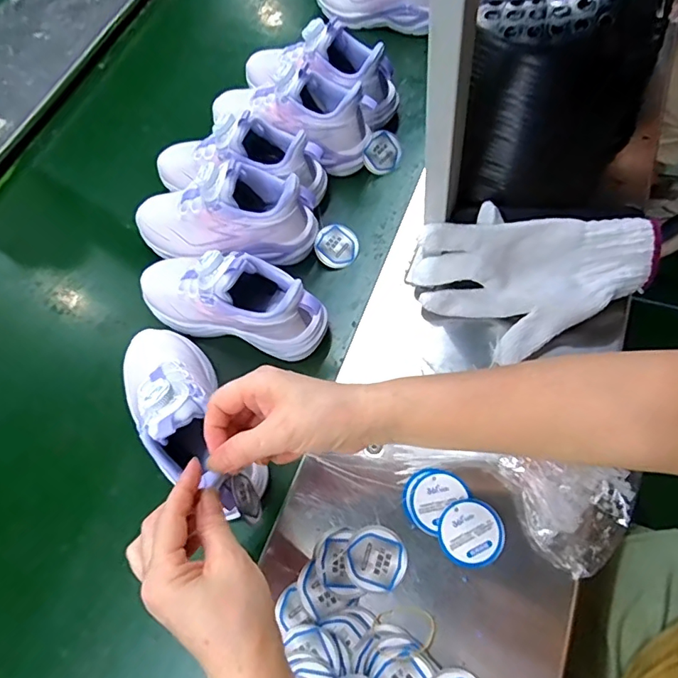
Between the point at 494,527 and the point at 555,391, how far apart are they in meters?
0.133

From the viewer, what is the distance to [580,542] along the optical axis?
0.370 metres

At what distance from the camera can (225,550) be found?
0.299 meters

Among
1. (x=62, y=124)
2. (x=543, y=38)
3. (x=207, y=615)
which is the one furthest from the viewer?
(x=62, y=124)

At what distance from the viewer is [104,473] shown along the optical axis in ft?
1.624

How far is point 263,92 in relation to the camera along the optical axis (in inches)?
23.51

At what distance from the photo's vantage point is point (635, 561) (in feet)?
1.495

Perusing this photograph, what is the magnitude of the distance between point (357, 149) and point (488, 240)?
231 mm

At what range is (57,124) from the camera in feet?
2.344

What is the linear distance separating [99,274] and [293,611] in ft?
1.490

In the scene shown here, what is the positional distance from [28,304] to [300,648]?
50.3cm

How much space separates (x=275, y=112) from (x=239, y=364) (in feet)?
0.985

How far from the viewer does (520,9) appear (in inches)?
14.82

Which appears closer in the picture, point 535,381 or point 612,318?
point 535,381

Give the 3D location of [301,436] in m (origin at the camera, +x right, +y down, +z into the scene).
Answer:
(-0.024, 0.063, 0.317)

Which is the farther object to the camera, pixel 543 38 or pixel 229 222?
pixel 229 222

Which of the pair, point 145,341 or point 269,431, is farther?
point 145,341

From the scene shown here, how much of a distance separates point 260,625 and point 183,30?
0.848 meters

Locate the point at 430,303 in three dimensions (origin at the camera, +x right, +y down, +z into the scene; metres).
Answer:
(0.089, -0.034, 0.477)

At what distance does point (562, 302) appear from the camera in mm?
441

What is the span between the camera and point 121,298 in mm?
595

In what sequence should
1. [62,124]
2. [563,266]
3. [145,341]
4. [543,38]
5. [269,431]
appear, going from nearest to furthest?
[269,431] < [543,38] < [563,266] < [145,341] < [62,124]

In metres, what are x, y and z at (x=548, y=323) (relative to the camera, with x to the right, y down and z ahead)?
(0.189, -0.014, 0.443)
